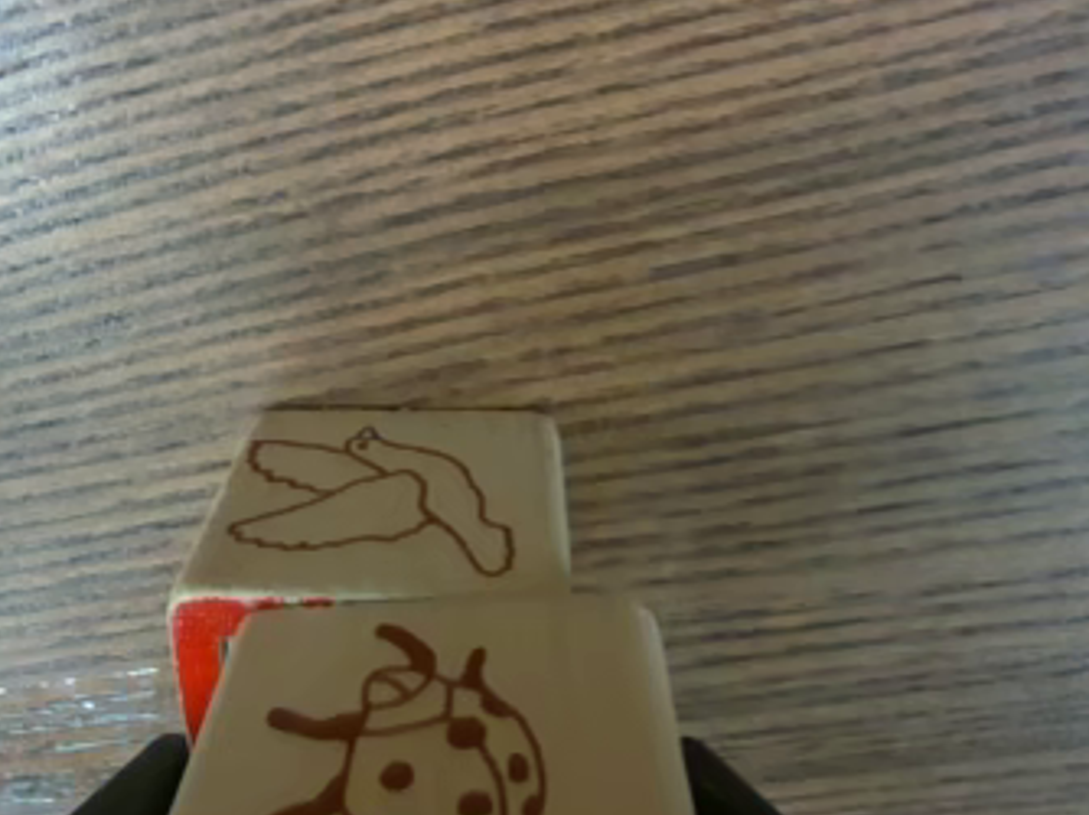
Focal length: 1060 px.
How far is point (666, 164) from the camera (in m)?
0.091
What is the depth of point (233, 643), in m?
0.078
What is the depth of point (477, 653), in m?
0.075
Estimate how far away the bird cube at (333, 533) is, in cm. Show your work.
Real size ~ 3.7 cm
Opposite edges: (173, 595), (559, 447)
Apparent size = sqrt((559 - 173)**2 + (595 - 447)**2) = 413 px
Depth = focal length * real size / apparent size = 1060 * 3.7 / 413 = 9.5 cm
